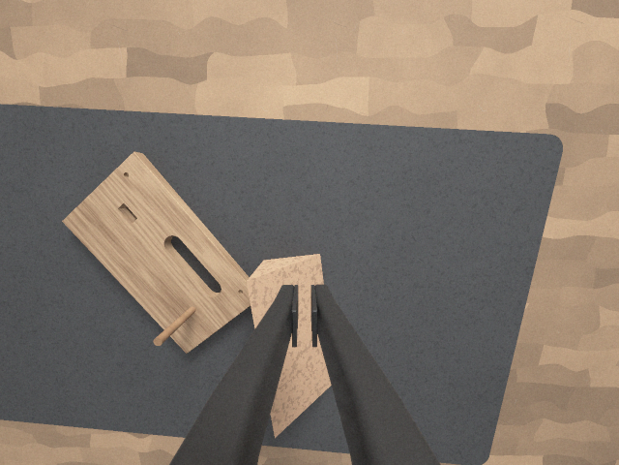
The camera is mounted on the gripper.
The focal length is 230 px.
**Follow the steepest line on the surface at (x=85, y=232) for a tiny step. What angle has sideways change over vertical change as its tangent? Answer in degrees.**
90

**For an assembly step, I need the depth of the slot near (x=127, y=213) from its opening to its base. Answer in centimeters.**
1

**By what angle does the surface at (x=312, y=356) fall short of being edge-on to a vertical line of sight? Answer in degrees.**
45

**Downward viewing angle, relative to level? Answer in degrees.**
80

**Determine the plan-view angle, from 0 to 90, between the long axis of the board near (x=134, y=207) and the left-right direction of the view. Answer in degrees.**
52

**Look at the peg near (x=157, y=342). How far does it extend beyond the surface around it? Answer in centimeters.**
5

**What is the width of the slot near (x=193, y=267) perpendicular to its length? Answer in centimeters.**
2

